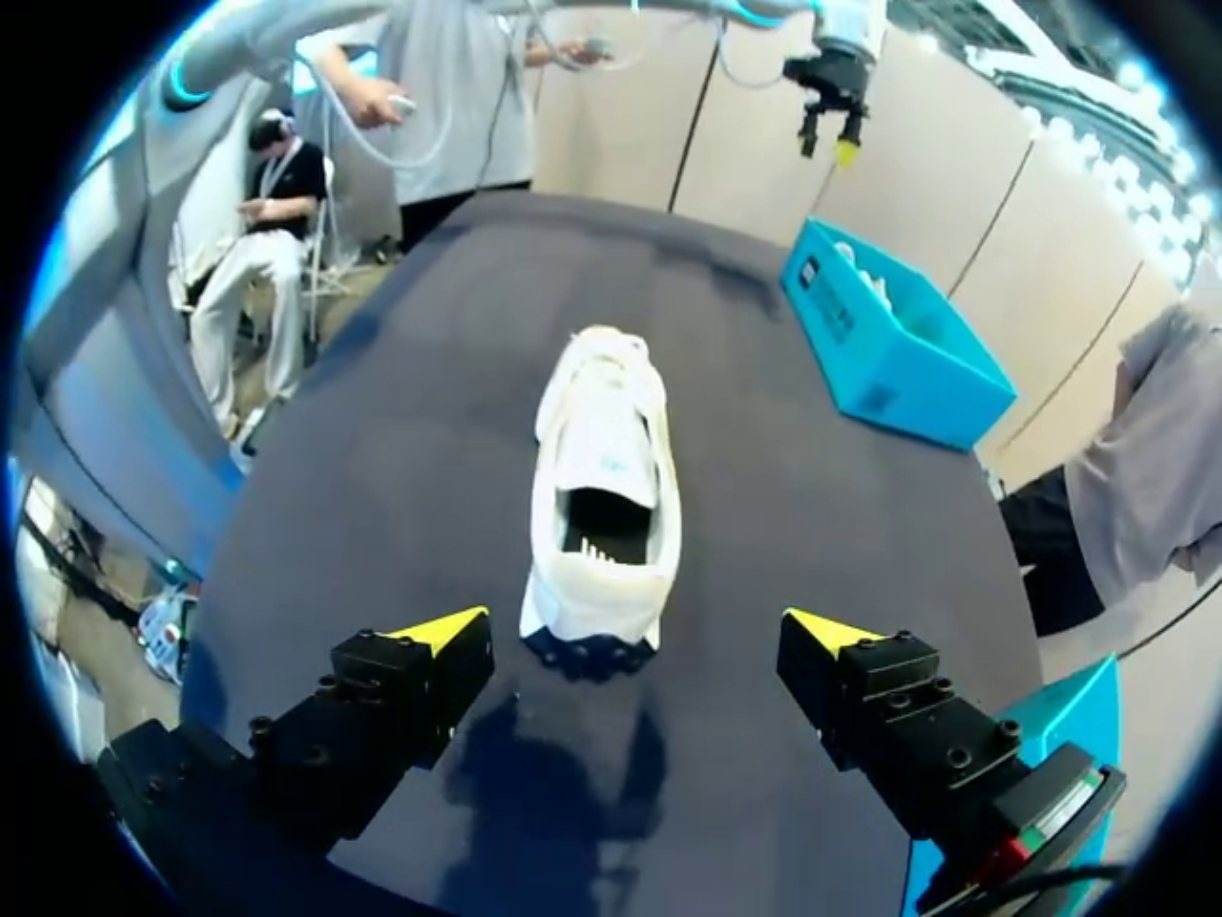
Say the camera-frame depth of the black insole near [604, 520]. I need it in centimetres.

27.3 centimetres

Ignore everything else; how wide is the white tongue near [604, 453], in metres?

0.054 metres

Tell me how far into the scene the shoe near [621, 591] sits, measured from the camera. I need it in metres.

0.170 metres

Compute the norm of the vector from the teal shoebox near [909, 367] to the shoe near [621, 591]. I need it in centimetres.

43.6 centimetres

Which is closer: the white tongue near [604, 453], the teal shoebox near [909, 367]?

the white tongue

